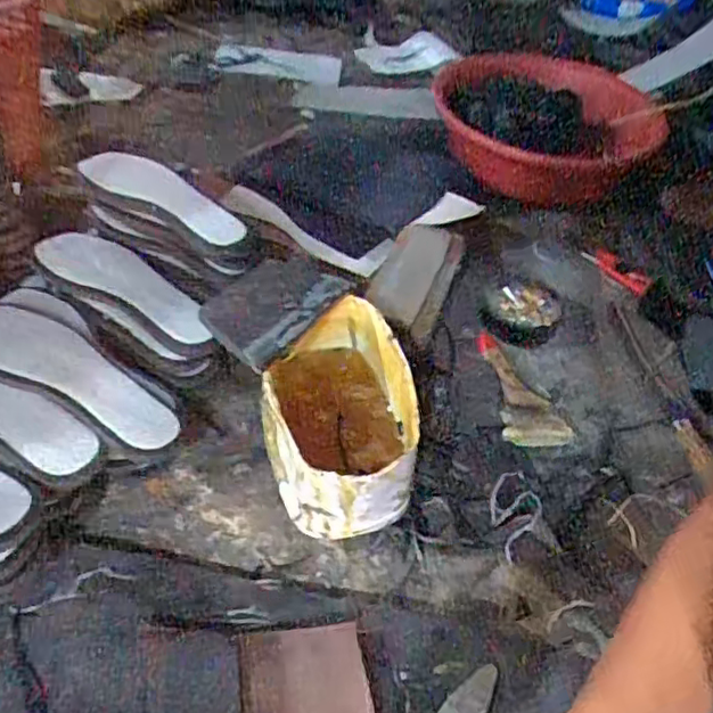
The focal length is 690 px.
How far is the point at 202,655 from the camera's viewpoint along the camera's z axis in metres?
0.528

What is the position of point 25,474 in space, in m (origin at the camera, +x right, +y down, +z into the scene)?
(-0.277, 0.099, 0.576)

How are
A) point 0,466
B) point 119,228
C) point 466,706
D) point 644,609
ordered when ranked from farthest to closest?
point 119,228 > point 0,466 > point 466,706 > point 644,609

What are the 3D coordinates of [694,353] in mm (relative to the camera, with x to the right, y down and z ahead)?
(390, -3, 795)

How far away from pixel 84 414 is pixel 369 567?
287mm

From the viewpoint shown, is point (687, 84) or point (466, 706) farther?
point (687, 84)

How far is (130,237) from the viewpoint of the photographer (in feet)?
2.586

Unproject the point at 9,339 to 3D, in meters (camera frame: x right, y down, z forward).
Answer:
(-0.323, -0.015, 0.641)

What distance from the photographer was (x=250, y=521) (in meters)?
0.627

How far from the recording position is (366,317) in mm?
658

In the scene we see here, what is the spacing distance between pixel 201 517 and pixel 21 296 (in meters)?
0.308

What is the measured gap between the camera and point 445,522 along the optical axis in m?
0.631

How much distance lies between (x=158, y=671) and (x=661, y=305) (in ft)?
2.338

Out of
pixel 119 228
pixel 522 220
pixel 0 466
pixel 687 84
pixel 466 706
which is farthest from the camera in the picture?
pixel 687 84

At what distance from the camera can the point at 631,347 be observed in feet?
2.700

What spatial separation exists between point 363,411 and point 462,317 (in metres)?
0.211

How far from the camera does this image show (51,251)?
2.521 feet

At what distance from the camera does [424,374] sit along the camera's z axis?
28.62 inches

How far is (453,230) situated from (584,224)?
210 mm

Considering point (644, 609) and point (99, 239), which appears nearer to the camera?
point (644, 609)

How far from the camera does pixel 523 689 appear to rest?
52.4 centimetres

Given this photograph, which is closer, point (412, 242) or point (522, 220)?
point (412, 242)

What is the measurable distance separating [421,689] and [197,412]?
0.320 meters
